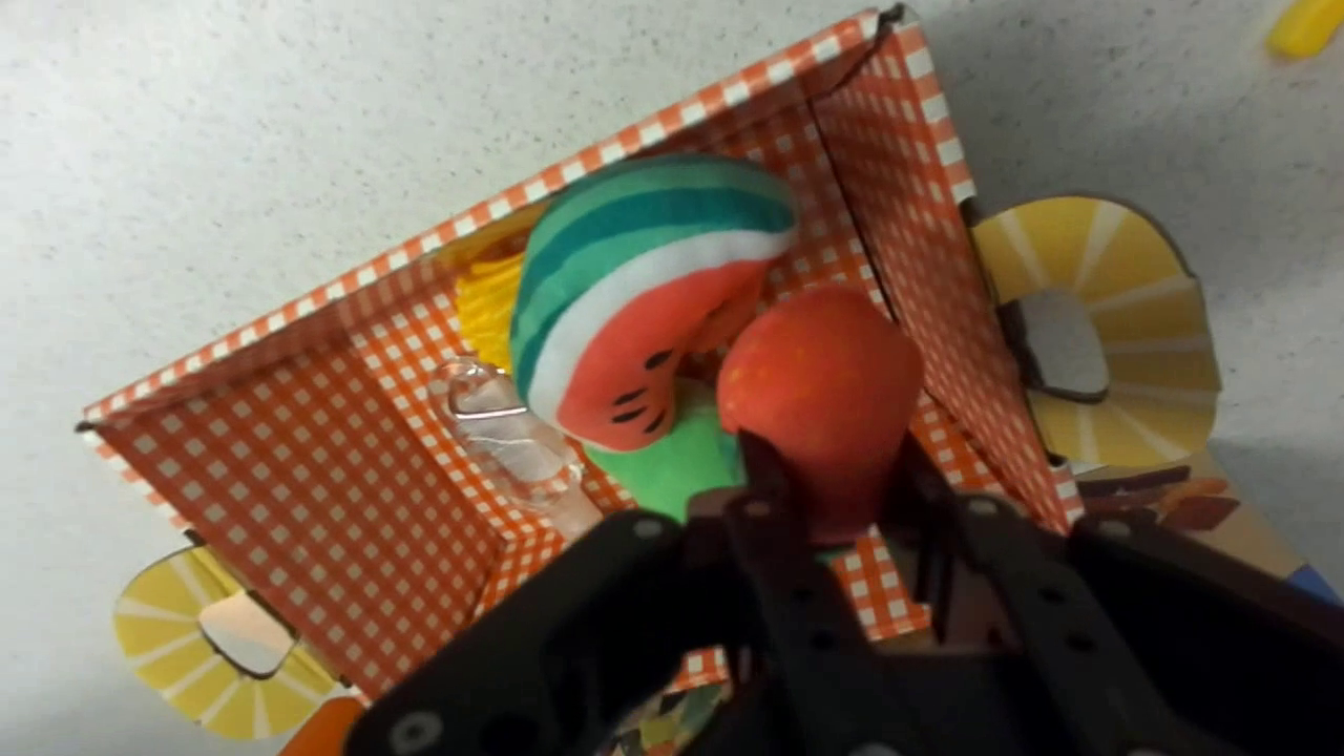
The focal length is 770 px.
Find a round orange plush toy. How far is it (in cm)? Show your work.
Location: (823, 365)
Opposite edges: (778, 450), (915, 344)
Size in the image = sqrt((915 - 778)^2 + (450 - 344)^2) = 173 px
Physical size ≈ 3.7 cm
Depth = focal length * physical size / size in the image = 770 * 3.7 / 173 = 16.5 cm
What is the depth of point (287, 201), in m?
0.301
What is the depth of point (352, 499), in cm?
30.9
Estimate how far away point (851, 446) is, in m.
0.155
